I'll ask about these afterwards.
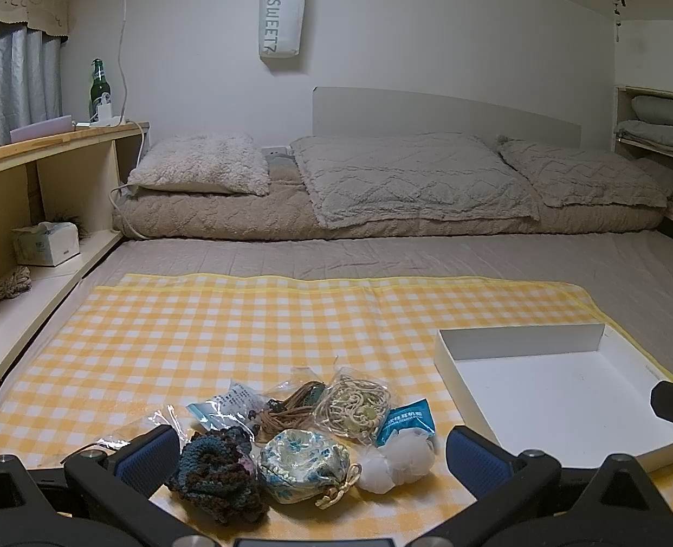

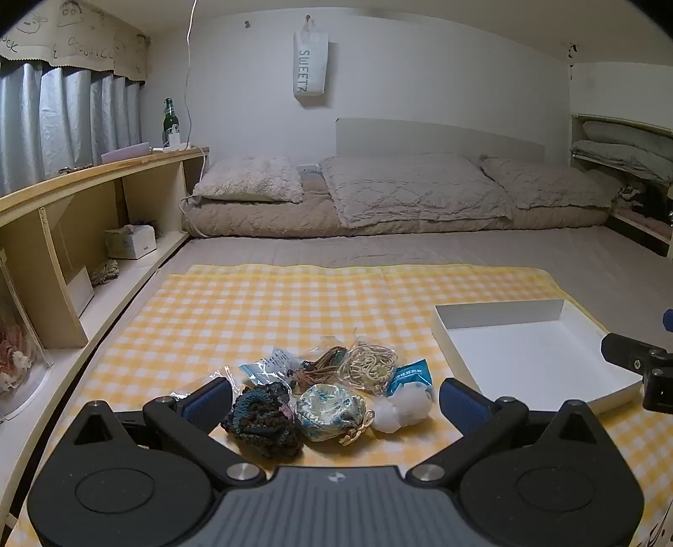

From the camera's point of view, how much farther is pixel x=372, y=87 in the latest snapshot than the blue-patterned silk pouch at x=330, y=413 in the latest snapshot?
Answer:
With the blue-patterned silk pouch at x=330, y=413 in the latest snapshot set to zero depth, pixel x=372, y=87 in the latest snapshot sits at 787 mm.
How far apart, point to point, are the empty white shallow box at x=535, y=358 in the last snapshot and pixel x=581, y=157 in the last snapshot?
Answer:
As the crow flies, the empty white shallow box at x=535, y=358 in the last snapshot to pixel x=581, y=157 in the last snapshot is 1603 mm.
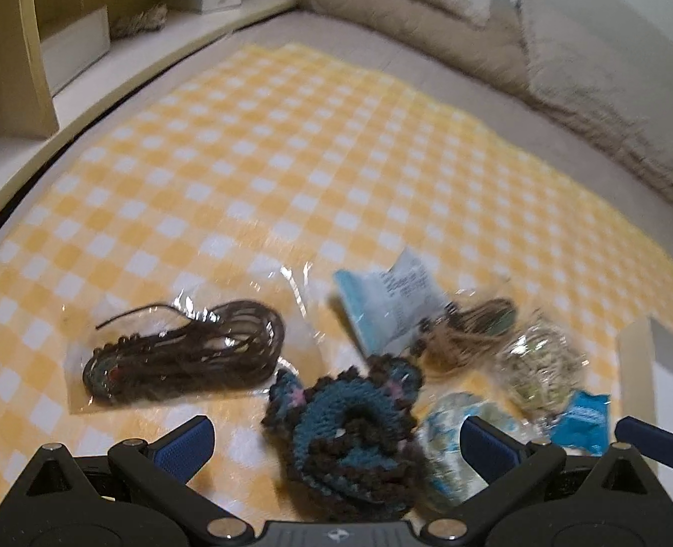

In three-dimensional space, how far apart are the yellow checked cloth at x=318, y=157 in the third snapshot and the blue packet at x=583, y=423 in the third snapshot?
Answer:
In the real scene, the yellow checked cloth at x=318, y=157 in the third snapshot and the blue packet at x=583, y=423 in the third snapshot are separated by 329 mm, point to point.
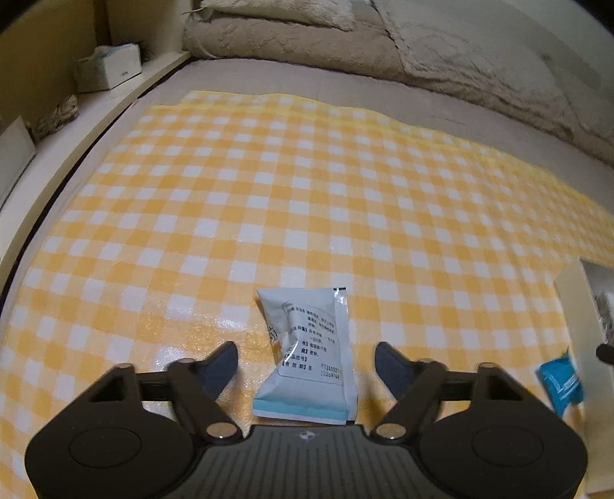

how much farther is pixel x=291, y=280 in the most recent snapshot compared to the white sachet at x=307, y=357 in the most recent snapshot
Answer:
Along the optical axis, pixel x=291, y=280 in the most recent snapshot is offset behind the white sachet at x=307, y=357 in the most recent snapshot by 68 mm.
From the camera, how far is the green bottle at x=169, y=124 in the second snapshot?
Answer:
Seen from the camera, the green bottle at x=169, y=124 in the second snapshot lies at a depth of 1004 mm.
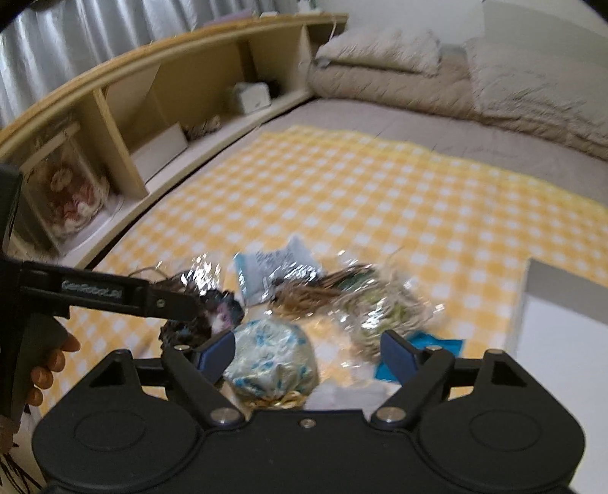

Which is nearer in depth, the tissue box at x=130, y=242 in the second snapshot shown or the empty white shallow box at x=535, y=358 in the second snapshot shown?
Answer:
Between the empty white shallow box at x=535, y=358 in the second snapshot shown and the tissue box at x=130, y=242 in the second snapshot shown, the nearer to the camera turns out to be the empty white shallow box.
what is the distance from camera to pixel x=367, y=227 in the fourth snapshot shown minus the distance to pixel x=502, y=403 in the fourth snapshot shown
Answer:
The difference in camera distance, pixel x=367, y=227 in the fourth snapshot shown minus pixel x=502, y=403 in the fourth snapshot shown, is 198 mm.
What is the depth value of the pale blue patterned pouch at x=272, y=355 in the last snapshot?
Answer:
The camera is separated from the pale blue patterned pouch at x=272, y=355 in the last snapshot by 204 mm.
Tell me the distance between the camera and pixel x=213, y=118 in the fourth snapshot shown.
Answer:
The photo places pixel x=213, y=118 in the fourth snapshot shown at a depth of 329 mm.
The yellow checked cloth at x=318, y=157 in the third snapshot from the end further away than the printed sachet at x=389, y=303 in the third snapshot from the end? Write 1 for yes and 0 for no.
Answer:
1
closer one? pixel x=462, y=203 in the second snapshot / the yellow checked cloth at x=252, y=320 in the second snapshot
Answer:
Of pixel x=462, y=203 in the second snapshot and the yellow checked cloth at x=252, y=320 in the second snapshot, the camera is closer to the yellow checked cloth at x=252, y=320 in the second snapshot.
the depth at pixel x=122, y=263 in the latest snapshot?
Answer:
Pixel x=122, y=263 in the latest snapshot sits 374 mm from the camera.
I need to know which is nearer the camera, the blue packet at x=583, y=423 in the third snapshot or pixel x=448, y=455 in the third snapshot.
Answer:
Weighing the blue packet at x=583, y=423 in the third snapshot against pixel x=448, y=455 in the third snapshot for camera distance, the nearer is pixel x=448, y=455 in the third snapshot.
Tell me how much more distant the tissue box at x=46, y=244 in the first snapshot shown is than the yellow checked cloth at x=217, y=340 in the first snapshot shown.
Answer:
Taking the yellow checked cloth at x=217, y=340 in the first snapshot shown as the reference, the tissue box at x=46, y=244 in the first snapshot shown is farther away by 146 mm.
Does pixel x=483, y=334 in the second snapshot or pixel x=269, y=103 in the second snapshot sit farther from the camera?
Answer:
Looking at pixel x=483, y=334 in the second snapshot and pixel x=269, y=103 in the second snapshot, the one further back is pixel x=269, y=103 in the second snapshot.
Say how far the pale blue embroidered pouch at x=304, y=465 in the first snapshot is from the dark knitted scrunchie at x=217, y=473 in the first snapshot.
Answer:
From the pale blue embroidered pouch at x=304, y=465 in the first snapshot to the dark knitted scrunchie at x=217, y=473 in the first snapshot it is 70 mm.
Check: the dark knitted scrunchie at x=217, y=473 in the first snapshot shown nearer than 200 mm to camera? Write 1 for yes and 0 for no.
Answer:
0
